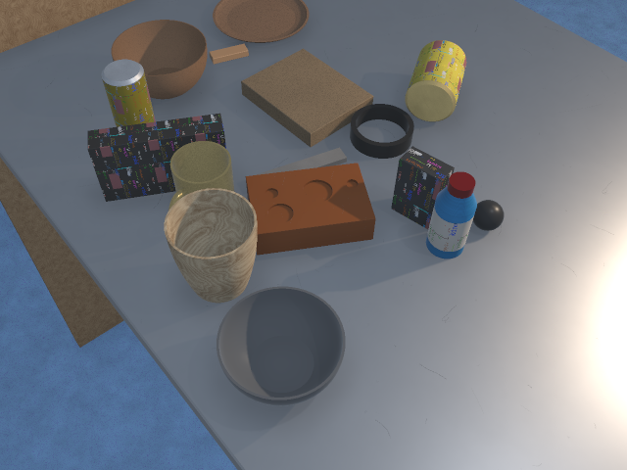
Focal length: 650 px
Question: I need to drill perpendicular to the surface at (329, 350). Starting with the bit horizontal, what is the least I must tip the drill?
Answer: around 38 deg

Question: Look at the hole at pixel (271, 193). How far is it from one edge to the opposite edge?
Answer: around 0.7 inches

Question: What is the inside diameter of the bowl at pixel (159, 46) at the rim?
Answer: around 5.4 inches

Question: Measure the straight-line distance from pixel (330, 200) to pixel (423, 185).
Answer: around 4.6 inches

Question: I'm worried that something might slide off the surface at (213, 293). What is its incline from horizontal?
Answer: around 78 deg

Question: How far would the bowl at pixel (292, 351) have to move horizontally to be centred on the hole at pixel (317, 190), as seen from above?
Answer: around 8.9 inches

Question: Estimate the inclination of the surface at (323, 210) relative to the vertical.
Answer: around 90 deg

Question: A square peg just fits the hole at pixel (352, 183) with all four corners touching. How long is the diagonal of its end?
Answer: around 0.6 inches

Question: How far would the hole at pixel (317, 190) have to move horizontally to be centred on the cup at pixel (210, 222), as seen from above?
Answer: around 6.3 inches

